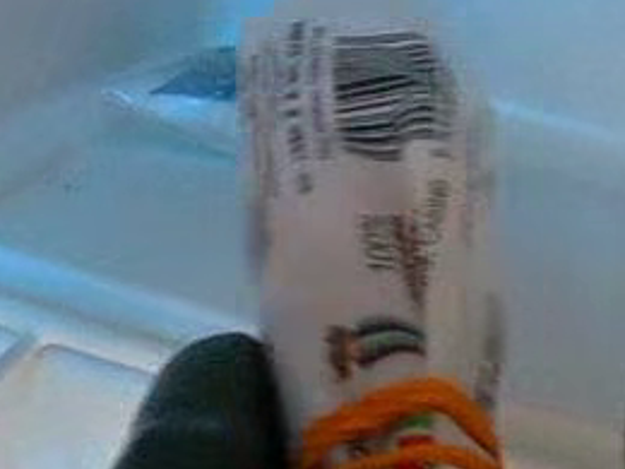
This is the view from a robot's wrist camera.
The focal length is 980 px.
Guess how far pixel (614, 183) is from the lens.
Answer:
26.7 cm
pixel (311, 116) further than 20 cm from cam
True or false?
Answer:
false
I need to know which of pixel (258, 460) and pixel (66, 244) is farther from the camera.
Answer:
pixel (66, 244)
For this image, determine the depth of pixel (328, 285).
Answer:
9.5 cm
